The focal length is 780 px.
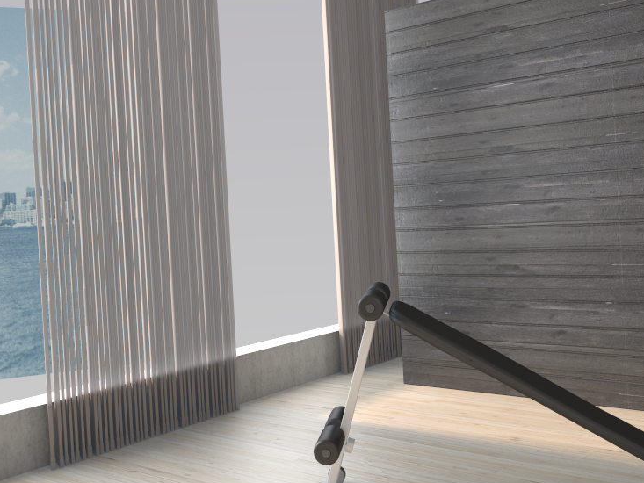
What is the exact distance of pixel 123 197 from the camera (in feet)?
11.7

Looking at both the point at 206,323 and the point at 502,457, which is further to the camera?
the point at 206,323

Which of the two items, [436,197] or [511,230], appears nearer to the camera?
[511,230]

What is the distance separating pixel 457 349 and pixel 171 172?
1903 millimetres

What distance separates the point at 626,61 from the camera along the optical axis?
11.9 feet

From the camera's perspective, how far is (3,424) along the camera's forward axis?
317 cm

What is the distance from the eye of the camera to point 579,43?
376 centimetres

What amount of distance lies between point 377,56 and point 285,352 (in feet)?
6.79

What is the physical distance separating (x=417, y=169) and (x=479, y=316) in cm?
88

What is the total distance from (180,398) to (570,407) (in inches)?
79.9

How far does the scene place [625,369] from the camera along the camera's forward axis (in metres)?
3.72

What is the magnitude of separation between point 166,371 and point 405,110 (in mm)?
1937

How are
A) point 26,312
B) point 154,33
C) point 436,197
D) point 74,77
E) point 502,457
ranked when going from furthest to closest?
1. point 26,312
2. point 436,197
3. point 154,33
4. point 74,77
5. point 502,457

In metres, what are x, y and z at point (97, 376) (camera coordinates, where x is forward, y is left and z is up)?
(3.43, 0.98, -0.59)

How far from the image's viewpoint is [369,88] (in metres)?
5.10

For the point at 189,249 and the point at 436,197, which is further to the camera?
the point at 436,197

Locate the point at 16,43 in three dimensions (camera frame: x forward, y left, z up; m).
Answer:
(30.78, 12.18, 7.89)

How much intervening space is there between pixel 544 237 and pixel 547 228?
0.05m

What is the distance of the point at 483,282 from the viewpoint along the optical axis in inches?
164

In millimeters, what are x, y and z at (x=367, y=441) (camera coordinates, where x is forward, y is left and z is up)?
(3438, -200, -875)

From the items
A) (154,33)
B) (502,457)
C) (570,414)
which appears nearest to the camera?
(570,414)

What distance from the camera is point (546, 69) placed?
386cm

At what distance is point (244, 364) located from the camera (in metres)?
4.26
